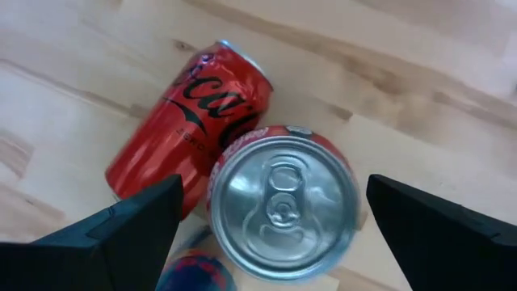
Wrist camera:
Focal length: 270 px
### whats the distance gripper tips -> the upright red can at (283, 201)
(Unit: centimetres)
Estimated at 1.3 cm.

